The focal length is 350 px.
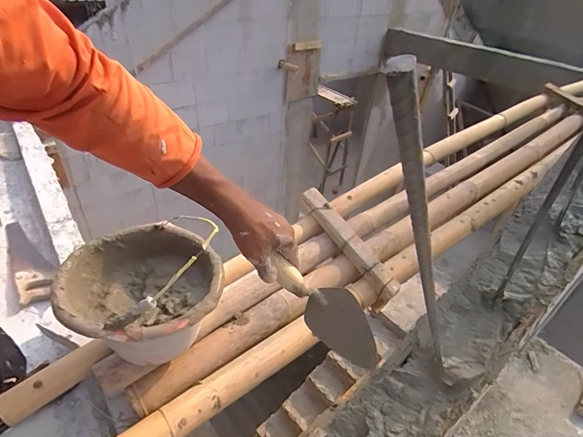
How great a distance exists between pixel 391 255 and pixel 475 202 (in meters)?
0.46

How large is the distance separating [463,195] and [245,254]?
1085 millimetres

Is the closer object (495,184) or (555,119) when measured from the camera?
(495,184)

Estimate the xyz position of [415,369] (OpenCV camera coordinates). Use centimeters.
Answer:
(20.9, 25.4, 59.1)

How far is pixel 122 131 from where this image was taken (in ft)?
1.14

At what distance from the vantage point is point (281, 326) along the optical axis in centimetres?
87.0

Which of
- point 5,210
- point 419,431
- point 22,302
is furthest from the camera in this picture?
point 5,210

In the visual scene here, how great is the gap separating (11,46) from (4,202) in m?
1.63

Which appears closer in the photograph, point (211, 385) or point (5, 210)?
point (211, 385)

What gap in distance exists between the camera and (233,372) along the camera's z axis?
767 millimetres

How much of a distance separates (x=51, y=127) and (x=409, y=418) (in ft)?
2.04

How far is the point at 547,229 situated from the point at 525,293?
137 millimetres

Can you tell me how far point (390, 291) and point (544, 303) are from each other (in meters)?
0.40

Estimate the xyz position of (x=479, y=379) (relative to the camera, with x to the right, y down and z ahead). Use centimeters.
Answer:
(29.2, 25.0, 54.8)

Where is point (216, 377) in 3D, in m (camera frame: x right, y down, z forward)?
(-0.160, 0.340, 0.751)

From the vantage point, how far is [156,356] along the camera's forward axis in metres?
0.70

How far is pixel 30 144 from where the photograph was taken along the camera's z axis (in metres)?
1.73

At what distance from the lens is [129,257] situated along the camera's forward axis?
2.527 ft

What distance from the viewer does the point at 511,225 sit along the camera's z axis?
0.67 m

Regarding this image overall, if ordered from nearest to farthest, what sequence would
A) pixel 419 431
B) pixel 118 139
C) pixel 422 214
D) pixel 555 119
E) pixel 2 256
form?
pixel 422 214 → pixel 118 139 → pixel 419 431 → pixel 2 256 → pixel 555 119

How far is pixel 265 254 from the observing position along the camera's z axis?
442mm

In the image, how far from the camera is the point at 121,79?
34.2cm

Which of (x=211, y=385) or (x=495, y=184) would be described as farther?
(x=495, y=184)
